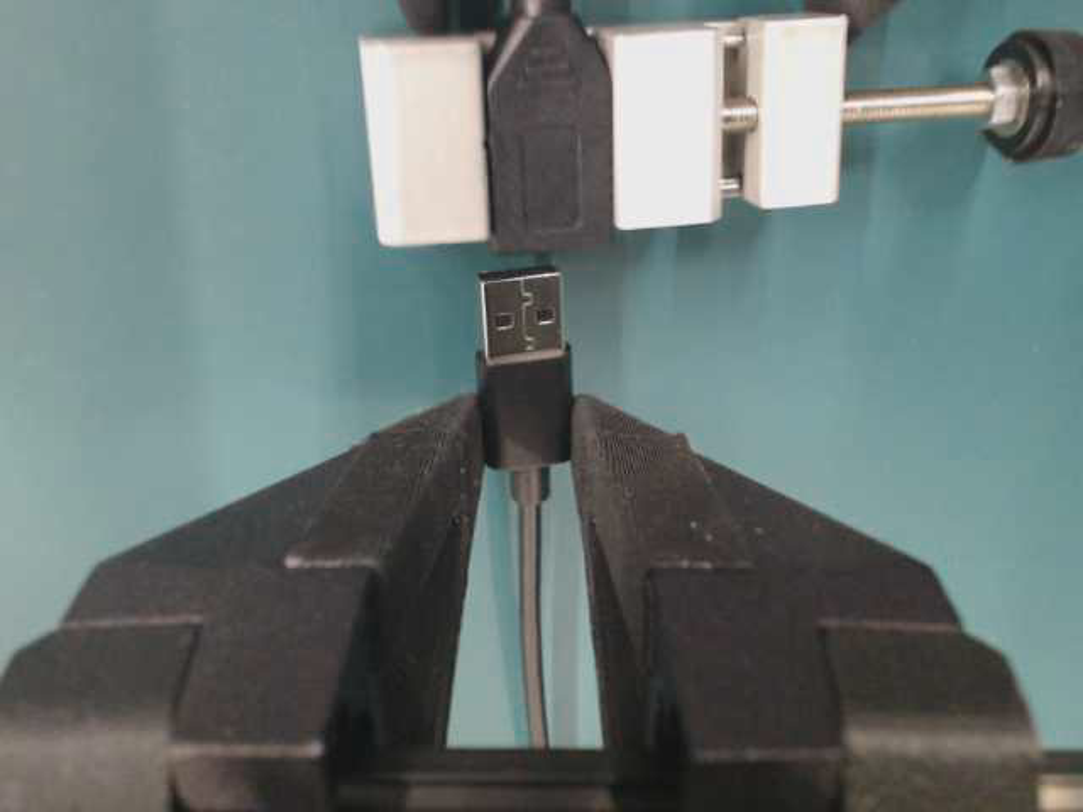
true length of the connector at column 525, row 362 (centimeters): 3
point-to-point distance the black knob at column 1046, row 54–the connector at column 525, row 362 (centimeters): 9
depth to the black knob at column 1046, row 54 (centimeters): 16
